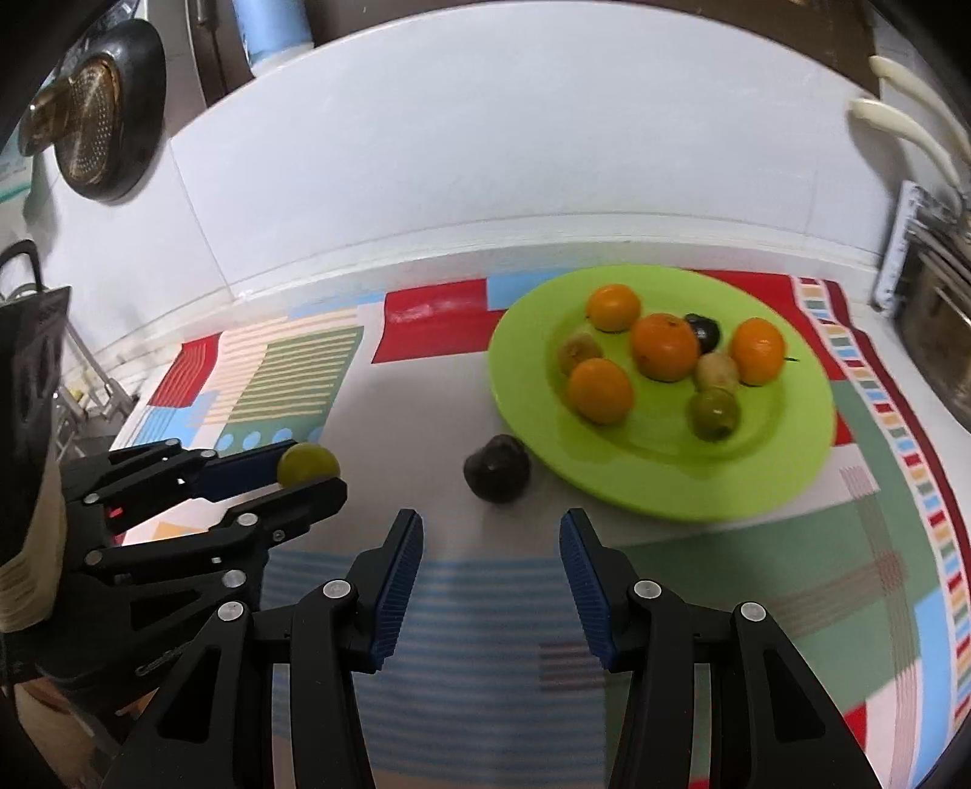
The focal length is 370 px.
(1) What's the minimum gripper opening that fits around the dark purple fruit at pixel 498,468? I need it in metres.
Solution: 0.030 metres
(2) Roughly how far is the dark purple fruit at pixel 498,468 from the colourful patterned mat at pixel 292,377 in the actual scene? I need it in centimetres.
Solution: 20.1 centimetres
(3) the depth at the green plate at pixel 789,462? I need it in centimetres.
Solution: 13.8 centimetres
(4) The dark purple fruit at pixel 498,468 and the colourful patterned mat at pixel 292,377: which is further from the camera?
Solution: The colourful patterned mat
